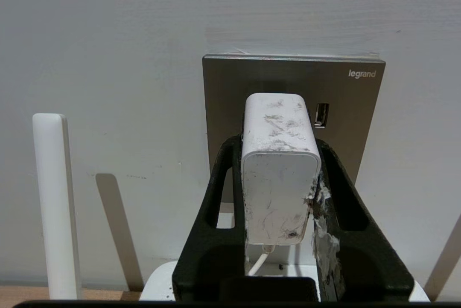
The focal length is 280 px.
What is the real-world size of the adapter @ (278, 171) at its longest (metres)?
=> 0.068 metres or so.
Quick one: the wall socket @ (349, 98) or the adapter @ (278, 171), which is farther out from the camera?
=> Probably the wall socket.
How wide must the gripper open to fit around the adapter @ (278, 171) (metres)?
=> Best guess: 0.028 metres.
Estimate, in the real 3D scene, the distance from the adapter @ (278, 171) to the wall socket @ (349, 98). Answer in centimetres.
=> Around 7.2 centimetres, point to point.
